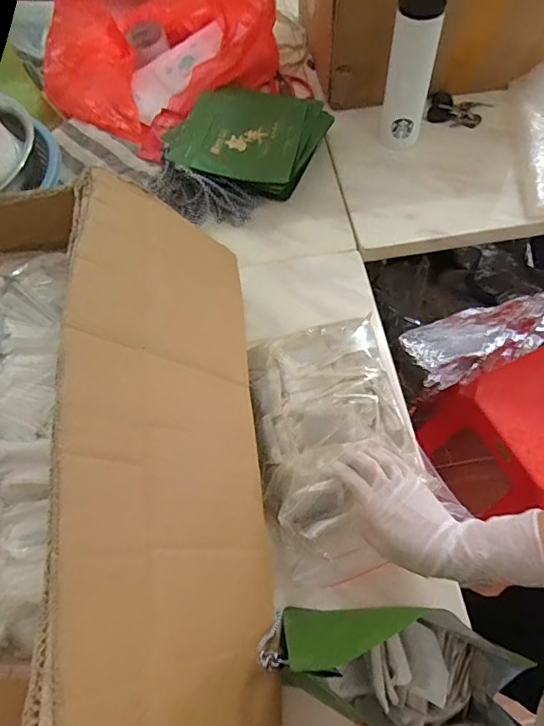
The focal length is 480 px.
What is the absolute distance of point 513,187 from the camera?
2.573ft

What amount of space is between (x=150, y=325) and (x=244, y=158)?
41.5cm

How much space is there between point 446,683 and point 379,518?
147 mm

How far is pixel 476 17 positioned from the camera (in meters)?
0.83

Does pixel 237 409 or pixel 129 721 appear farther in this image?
pixel 237 409

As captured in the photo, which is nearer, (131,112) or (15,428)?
(15,428)

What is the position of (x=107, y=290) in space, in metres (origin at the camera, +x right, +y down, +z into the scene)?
(-0.159, -0.070, 0.475)

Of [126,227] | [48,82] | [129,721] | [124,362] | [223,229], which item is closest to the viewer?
[129,721]

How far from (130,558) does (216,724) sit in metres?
0.15

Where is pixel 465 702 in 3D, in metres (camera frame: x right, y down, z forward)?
(0.172, 0.302, 0.413)

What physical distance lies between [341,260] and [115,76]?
55.2cm

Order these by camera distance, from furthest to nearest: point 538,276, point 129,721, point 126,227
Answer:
point 538,276
point 126,227
point 129,721

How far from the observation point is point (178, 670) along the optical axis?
0.37 m

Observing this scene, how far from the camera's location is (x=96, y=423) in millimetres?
409

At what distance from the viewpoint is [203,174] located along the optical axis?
77.2 cm

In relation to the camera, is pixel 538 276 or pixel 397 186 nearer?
pixel 397 186

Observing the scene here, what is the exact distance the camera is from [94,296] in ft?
1.51

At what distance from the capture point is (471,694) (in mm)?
418

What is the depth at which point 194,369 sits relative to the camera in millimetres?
522

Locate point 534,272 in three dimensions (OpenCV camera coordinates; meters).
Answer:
(0.566, -0.195, 1.027)

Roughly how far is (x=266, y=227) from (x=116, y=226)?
13.08 inches

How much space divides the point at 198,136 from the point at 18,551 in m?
0.65

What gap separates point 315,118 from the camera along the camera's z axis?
816 mm
